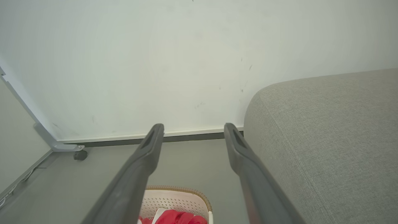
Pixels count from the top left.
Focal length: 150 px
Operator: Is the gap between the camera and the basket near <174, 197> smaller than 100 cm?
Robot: yes
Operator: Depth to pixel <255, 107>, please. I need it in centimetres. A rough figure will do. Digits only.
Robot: 44
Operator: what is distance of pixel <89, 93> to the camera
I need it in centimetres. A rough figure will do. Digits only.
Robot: 69
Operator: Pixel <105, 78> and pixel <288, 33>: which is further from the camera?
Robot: pixel <105, 78>
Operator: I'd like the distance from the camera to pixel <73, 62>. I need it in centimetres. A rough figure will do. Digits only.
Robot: 62
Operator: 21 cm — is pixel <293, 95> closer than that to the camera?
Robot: no
